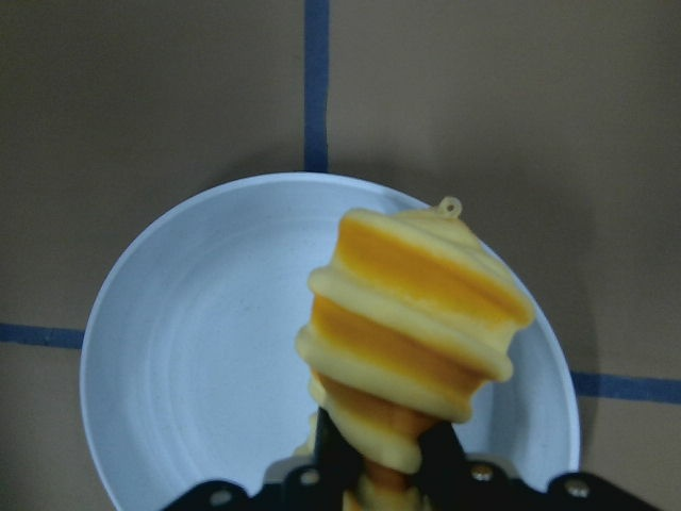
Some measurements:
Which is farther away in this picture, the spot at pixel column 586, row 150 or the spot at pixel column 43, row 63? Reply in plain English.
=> The more distant is the spot at pixel column 43, row 63.
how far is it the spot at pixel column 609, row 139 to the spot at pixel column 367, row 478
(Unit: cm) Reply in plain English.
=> The distance is about 14.4 centimetres.
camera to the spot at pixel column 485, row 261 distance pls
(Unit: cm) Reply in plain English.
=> The spot at pixel column 485, row 261 sits about 13.3 centimetres away.
